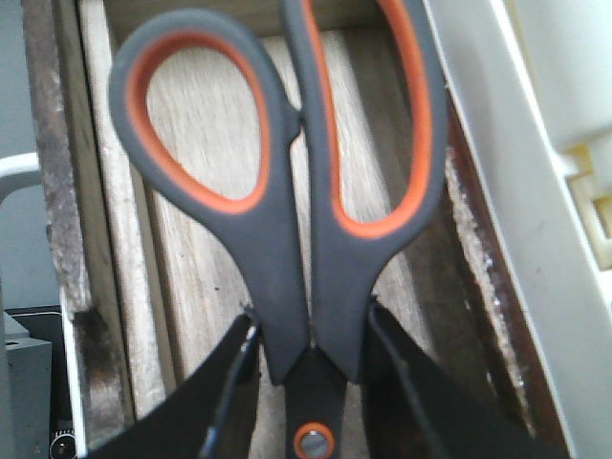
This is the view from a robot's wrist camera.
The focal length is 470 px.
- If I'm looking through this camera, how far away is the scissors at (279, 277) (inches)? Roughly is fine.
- 4 inches, roughly.
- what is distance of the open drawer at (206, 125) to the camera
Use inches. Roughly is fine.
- Close to 9 inches.
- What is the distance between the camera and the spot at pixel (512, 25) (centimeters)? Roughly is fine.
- Estimated at 11 centimeters.
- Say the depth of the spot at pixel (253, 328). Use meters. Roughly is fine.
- Approximately 0.10 meters.
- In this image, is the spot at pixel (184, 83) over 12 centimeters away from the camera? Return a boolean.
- true
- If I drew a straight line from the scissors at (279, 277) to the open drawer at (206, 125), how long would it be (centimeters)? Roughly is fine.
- Roughly 14 centimeters.
